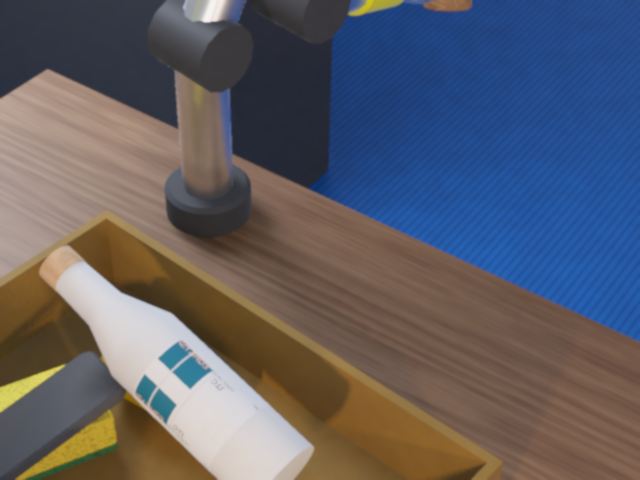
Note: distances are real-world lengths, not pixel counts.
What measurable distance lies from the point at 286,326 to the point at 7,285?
22.4cm

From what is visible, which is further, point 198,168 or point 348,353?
point 198,168

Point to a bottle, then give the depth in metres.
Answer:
(180, 379), 0.829 metres

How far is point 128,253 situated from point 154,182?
164 mm

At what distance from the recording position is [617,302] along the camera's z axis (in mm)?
2295

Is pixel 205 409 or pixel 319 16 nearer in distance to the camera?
pixel 205 409

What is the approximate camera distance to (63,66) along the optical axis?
2281mm

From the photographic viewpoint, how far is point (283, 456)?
80.9cm

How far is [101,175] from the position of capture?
1.19m

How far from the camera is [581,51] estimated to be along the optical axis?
293.1 centimetres

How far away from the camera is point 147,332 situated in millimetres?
843

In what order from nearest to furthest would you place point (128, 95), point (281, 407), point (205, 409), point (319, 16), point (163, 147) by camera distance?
point (205, 409) → point (281, 407) → point (319, 16) → point (163, 147) → point (128, 95)

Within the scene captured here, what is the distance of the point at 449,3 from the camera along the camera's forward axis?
1233 millimetres

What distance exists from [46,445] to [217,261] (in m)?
0.30

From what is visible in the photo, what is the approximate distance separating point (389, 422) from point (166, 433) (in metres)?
0.18

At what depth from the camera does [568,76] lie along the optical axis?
112.25 inches

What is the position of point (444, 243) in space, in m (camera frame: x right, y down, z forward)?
(0.243, 0.007, 2.409)

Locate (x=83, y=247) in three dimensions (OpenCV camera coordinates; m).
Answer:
(-0.196, 0.006, 1.021)
